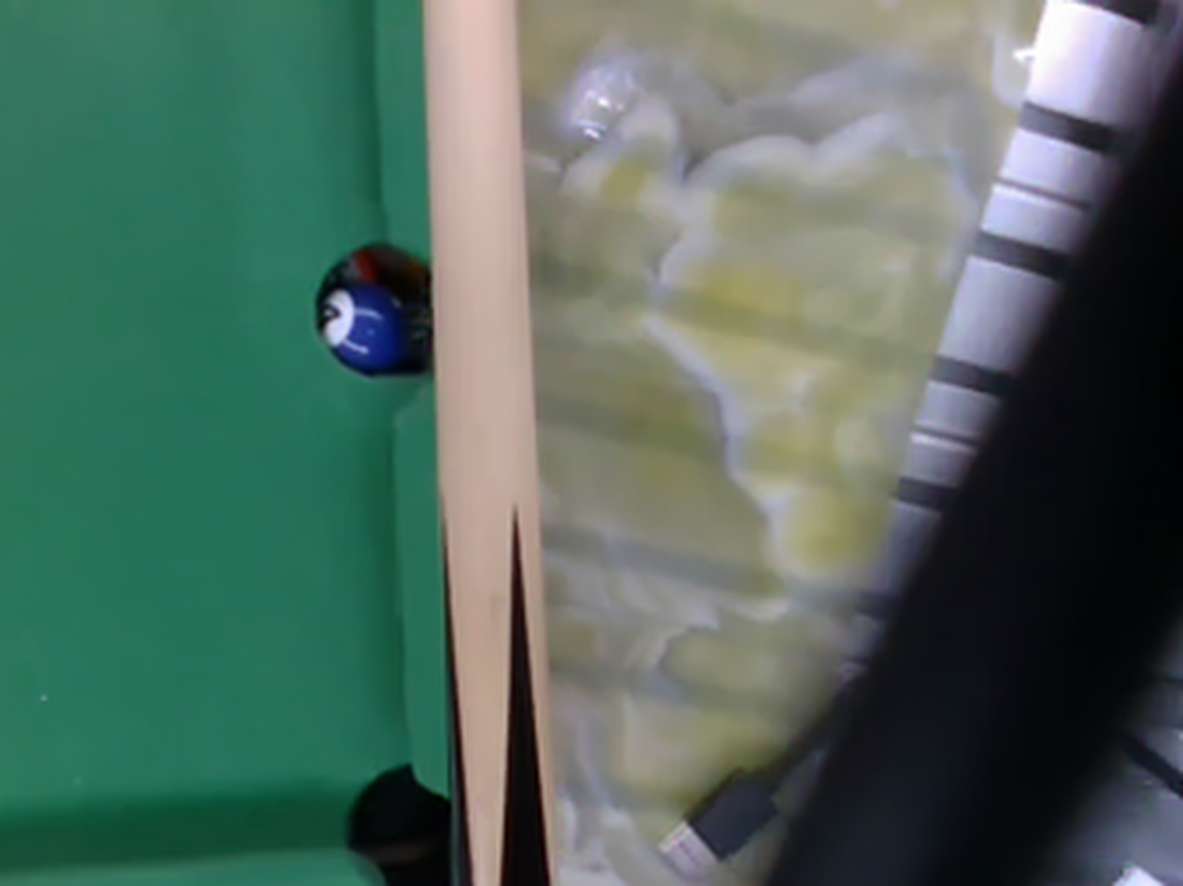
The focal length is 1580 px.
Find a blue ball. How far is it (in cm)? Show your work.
Pixel: (362, 316)
Edges: (357, 284), (375, 374)
Apparent size = sqrt((375 - 357)^2 + (374 - 284)^2) = 92 px
Real size: about 2.4 cm
Distance = focal length * real size / apparent size = 1580 * 2.4 / 92 = 41.2 cm
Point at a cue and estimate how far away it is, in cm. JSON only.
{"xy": [488, 397], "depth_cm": 16.7}
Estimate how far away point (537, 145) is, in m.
0.47
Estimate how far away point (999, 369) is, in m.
0.52
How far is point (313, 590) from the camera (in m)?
0.44
